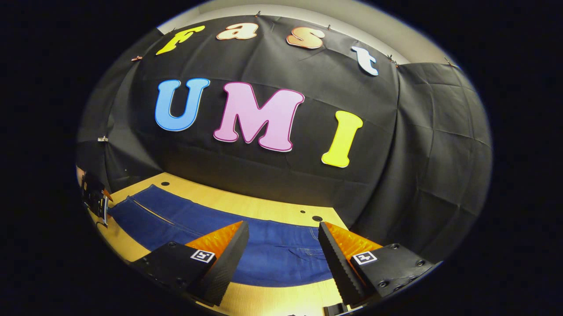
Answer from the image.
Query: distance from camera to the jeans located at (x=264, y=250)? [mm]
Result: 343mm
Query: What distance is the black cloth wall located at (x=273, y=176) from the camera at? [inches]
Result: 25.5in
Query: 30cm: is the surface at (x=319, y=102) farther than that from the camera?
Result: Yes
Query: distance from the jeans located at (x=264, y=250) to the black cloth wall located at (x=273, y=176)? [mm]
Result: 381mm
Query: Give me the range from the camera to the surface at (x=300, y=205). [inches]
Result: 28.9in
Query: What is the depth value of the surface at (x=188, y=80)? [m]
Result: 0.452m
